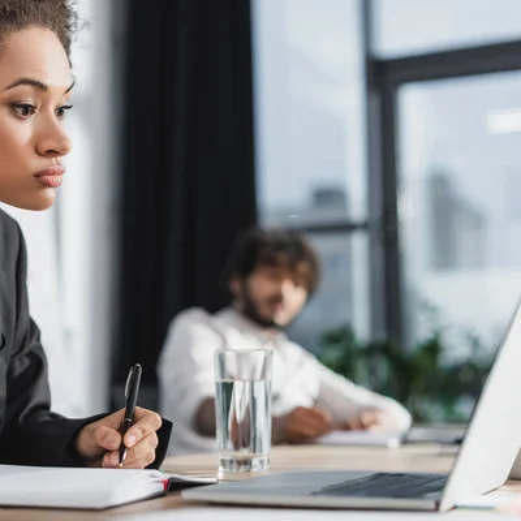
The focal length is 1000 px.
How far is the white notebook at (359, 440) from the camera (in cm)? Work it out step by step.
Endpoints: (320, 437), (401, 442)
True size ≈ 18.6 cm
Apparent size = √((401 − 320)² + (442 − 437)²) = 81 px
Depth = focal length × true size ÷ apparent size = 1000 × 18.6 ÷ 81 = 229.6 cm
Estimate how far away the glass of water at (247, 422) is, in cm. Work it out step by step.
Endpoints: (244, 349), (242, 477)
True size ≈ 18.2 cm
Apparent size = √((244 − 242)² + (477 − 349)²) = 128 px
Depth = focal length × true size ÷ apparent size = 1000 × 18.2 ÷ 128 = 142.2 cm
